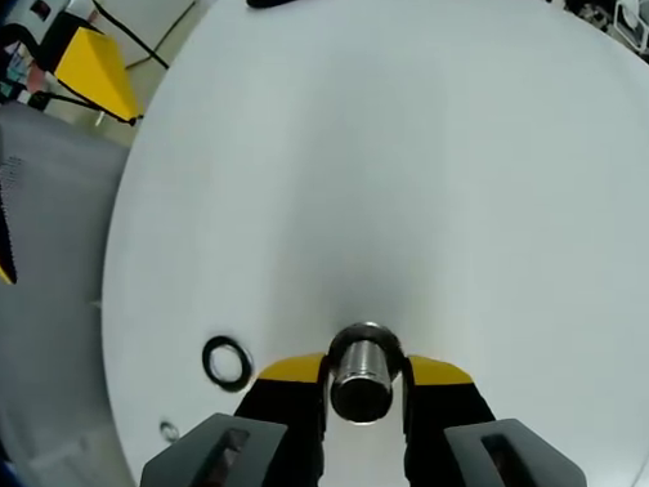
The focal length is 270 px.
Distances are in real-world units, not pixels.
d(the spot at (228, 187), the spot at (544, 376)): 22.8 cm
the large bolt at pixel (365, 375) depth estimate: 7.6 cm
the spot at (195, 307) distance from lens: 15.1 cm
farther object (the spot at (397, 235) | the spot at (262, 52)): The spot at (262, 52)
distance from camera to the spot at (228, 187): 16.2 cm
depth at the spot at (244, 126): 16.9 cm
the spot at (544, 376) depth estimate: 10.9 cm
